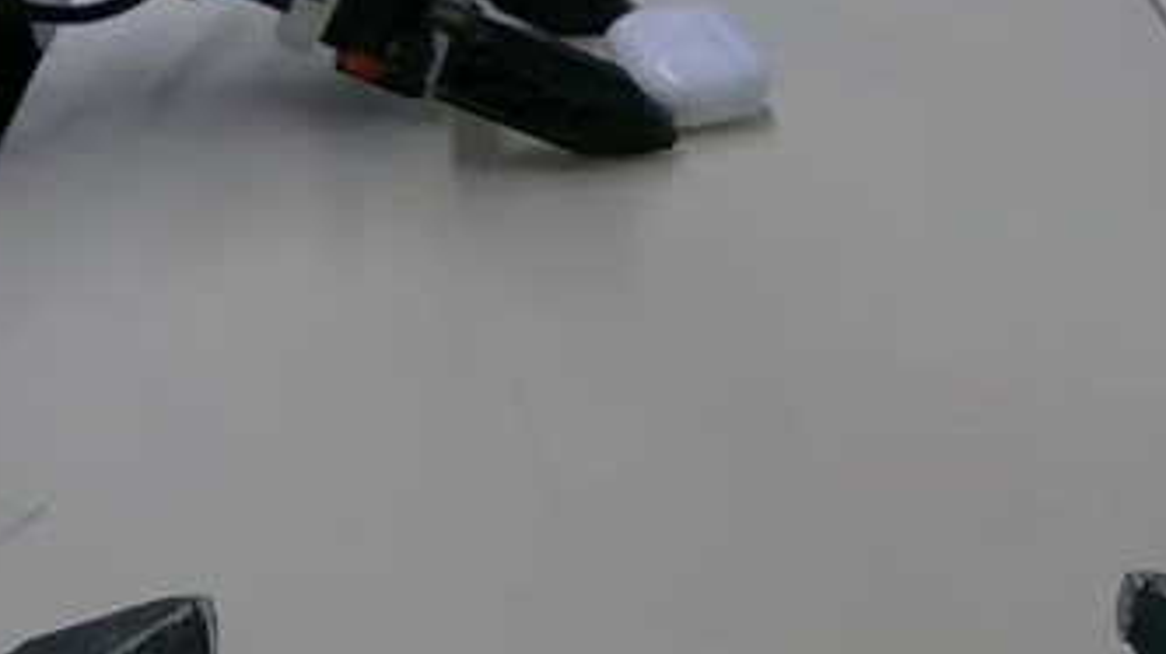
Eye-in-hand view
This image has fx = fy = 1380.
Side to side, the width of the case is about 2.0 in.
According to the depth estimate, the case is 17.0 in from the camera.
